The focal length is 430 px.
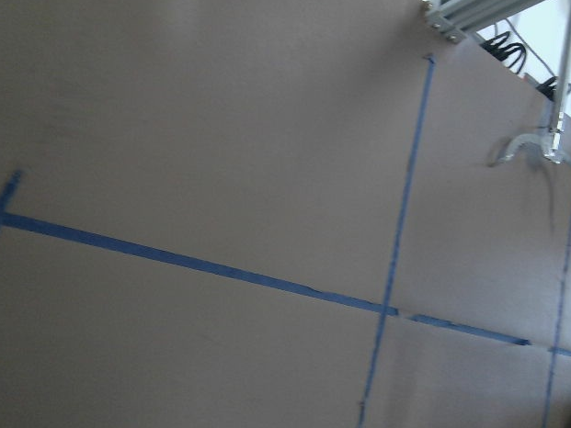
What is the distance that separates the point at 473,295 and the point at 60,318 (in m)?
0.510

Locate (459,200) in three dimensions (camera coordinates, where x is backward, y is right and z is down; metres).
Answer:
(-0.585, 0.237, -0.018)

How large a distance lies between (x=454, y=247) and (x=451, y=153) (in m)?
0.127

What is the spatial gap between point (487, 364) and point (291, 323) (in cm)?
34.0

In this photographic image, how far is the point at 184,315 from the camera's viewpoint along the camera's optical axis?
38.4 cm

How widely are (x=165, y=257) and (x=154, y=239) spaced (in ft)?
0.062

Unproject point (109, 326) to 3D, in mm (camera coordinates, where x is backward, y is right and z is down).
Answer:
(-351, -145, 93)

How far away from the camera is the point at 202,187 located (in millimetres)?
398

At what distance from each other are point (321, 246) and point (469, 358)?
0.959 ft

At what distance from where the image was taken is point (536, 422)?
661 mm

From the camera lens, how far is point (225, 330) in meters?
0.403

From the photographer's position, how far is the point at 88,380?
0.341 meters

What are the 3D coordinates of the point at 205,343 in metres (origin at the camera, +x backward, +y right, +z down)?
(-0.392, -0.074, 0.119)

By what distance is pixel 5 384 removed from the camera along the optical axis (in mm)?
312

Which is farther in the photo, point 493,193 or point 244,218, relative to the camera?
point 493,193

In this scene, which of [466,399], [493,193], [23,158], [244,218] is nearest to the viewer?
[23,158]

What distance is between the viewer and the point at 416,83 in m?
0.550

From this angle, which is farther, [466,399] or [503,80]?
[503,80]

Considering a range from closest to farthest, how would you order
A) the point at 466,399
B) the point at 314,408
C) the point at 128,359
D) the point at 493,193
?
the point at 128,359 < the point at 314,408 < the point at 466,399 < the point at 493,193

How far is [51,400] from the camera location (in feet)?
1.072

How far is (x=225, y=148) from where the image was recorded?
0.412 metres

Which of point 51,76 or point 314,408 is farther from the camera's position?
point 314,408

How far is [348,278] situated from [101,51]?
330 millimetres
